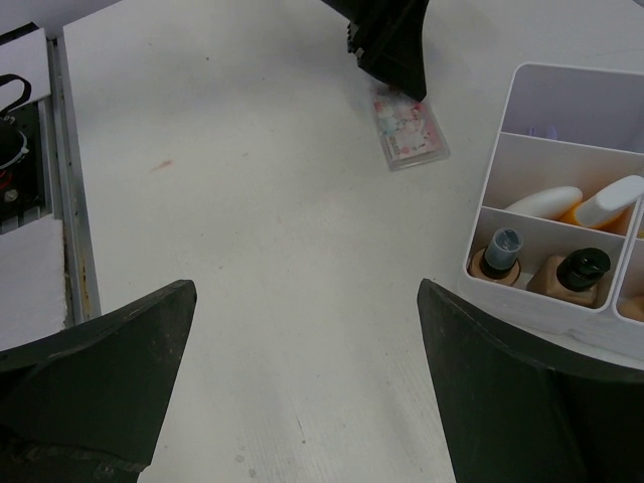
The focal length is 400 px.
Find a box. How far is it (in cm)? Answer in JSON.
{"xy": [594, 108], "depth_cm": 28.1}
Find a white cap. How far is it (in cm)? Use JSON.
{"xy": [622, 193], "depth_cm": 23.7}
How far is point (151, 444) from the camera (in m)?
0.115
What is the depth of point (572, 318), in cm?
27.8
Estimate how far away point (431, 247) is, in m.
0.375
